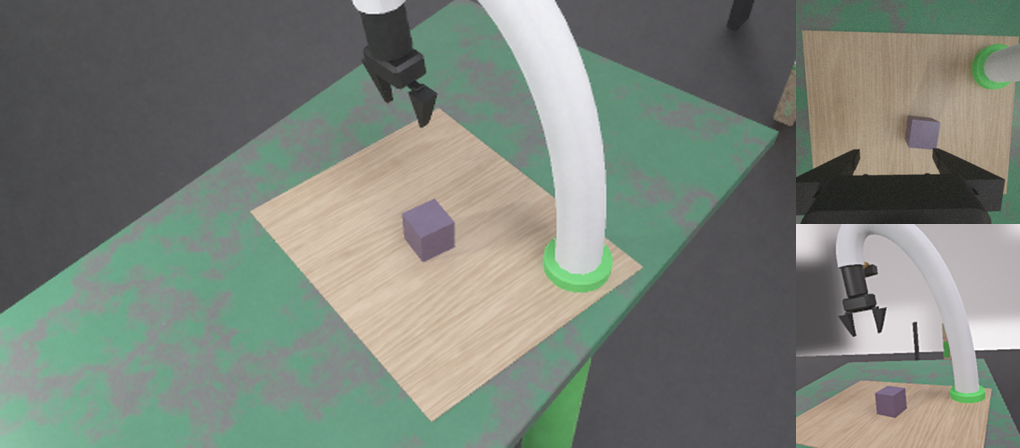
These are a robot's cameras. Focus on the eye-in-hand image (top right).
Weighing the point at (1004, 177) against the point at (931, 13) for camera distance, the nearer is the point at (931, 13).
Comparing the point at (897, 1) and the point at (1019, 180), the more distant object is the point at (1019, 180).
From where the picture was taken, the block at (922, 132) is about 296 millimeters away.
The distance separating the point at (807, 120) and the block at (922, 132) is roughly 226 millimeters.
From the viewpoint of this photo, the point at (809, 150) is 321 millimeters away.
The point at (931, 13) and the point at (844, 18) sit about 169 millimeters from each other.
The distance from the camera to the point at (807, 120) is 313 millimeters.
